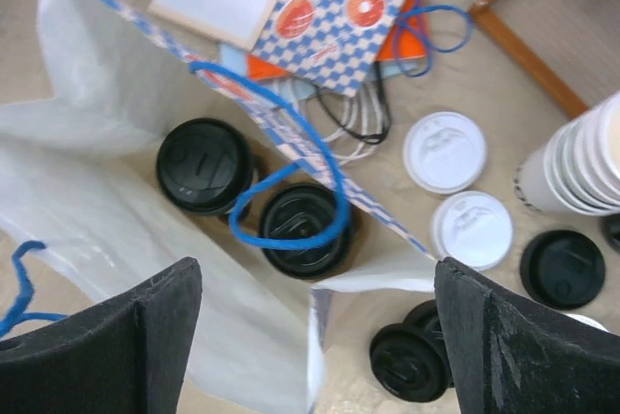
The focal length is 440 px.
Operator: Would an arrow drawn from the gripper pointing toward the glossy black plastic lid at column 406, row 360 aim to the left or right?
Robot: right
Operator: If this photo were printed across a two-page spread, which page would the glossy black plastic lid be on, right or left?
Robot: right
